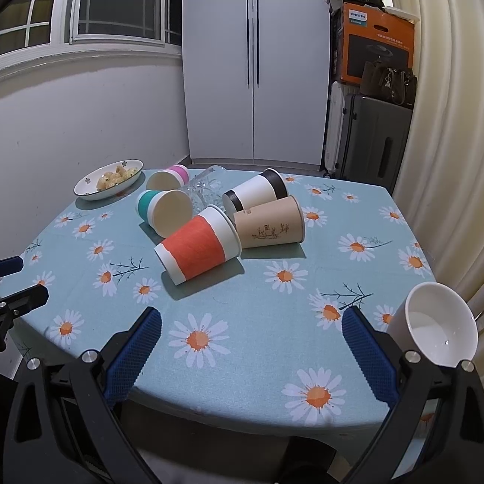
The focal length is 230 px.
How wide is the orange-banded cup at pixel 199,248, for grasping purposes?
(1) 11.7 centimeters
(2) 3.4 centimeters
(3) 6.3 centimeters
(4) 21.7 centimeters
(3)

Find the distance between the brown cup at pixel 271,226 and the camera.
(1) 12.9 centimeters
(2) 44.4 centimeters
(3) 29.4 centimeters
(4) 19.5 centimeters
(3)

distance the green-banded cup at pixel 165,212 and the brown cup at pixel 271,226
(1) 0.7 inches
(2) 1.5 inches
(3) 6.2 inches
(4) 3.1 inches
(3)

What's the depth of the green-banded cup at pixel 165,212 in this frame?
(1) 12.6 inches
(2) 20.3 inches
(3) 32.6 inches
(1)

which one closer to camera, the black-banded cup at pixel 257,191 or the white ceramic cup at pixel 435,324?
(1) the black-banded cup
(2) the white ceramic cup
(2)

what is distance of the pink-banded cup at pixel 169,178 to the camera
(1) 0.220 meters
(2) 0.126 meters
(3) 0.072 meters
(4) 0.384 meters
(4)

